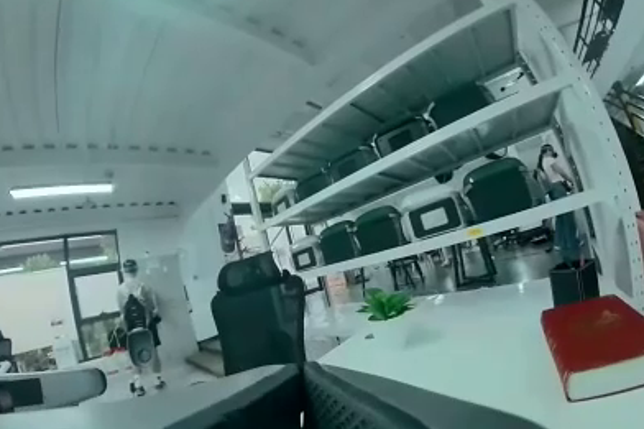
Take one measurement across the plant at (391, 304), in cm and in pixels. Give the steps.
Real span ≈ 13.7 cm
Edges: (363, 304), (413, 304)
Apparent span = 413 − 363 = 50 px
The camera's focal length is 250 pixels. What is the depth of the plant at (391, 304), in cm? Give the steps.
Distance = focal length × real span / apparent span = 250 × 13.7 / 50 = 68.5 cm
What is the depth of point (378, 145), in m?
1.268
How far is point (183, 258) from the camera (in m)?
4.496
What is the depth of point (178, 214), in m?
4.788
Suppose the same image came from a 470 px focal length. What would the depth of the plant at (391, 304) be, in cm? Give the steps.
Distance = focal length × real span / apparent span = 470 × 13.7 / 50 = 128.8 cm
